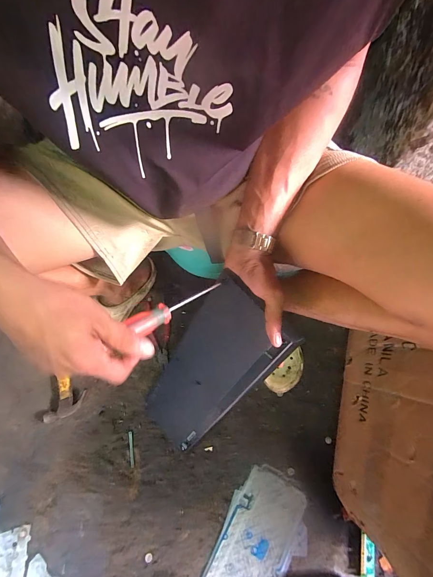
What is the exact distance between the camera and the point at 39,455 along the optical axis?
613mm

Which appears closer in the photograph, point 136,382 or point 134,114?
point 134,114

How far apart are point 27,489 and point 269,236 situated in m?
0.713

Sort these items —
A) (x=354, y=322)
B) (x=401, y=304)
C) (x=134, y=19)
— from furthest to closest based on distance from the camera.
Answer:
(x=354, y=322)
(x=401, y=304)
(x=134, y=19)

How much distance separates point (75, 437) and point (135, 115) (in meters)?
0.654

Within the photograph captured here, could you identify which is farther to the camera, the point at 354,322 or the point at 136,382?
the point at 136,382

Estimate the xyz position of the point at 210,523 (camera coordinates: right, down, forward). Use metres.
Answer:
(-0.012, 0.471, 0.557)

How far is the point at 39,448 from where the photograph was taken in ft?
2.023

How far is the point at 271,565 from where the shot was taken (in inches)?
20.71

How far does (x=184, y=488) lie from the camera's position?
1.923 ft

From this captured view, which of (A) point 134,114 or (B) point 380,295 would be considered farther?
(B) point 380,295

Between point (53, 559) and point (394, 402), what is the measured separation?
696 mm

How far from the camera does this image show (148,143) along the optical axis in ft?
0.967

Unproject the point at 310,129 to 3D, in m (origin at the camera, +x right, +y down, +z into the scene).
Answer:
(0.109, -0.183, 0.324)

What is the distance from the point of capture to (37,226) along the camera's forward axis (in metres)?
0.361

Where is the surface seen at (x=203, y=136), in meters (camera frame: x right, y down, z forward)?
(-0.014, -0.160, 0.298)

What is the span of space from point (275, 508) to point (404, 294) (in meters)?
0.516

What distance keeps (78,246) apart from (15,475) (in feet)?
1.779

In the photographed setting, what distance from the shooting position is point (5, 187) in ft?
1.059

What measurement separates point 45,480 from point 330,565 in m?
0.594

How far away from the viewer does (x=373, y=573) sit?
0.506 meters

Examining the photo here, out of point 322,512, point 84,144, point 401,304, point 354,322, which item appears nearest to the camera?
point 84,144

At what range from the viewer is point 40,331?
225 millimetres
